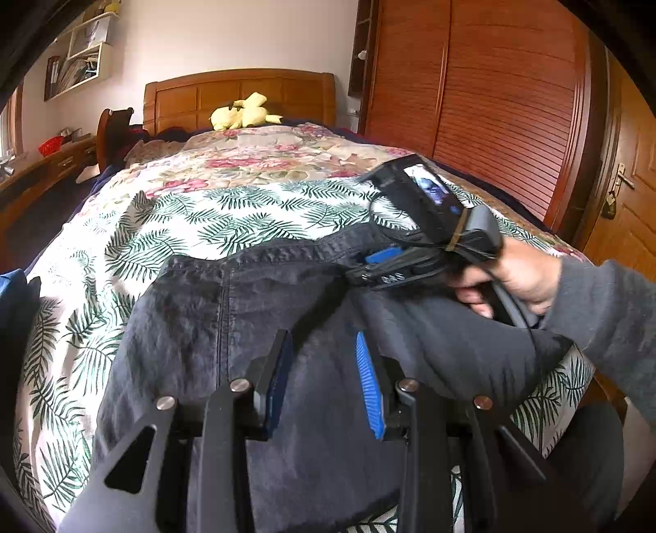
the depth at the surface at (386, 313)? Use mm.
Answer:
Approx. 227 millimeters
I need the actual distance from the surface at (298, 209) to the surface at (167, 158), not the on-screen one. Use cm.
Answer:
Approx. 95.0 centimeters
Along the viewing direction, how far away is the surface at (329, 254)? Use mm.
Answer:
Approx. 310 millimeters
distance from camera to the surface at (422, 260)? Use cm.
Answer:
Approx. 20.4 centimeters
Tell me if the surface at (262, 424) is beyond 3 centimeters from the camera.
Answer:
Yes
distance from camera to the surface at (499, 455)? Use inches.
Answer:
Approx. 1.6 inches
